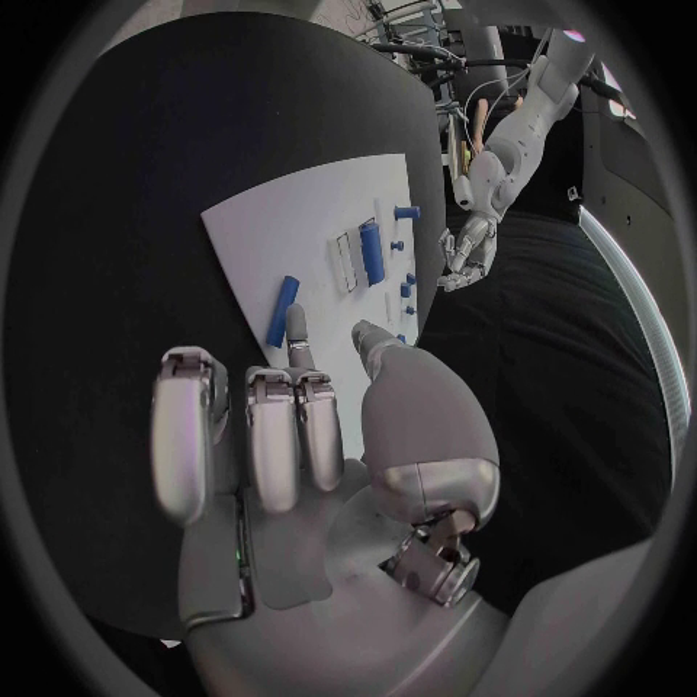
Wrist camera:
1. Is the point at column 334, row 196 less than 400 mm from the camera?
yep
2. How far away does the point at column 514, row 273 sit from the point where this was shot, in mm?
about 1018 mm
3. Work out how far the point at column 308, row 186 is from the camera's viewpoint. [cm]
about 16.7 cm
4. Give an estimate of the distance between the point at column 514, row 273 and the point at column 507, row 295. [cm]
about 25.5 cm
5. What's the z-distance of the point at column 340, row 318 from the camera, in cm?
about 24.2 cm
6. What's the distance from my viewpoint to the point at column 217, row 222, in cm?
about 11.2 cm
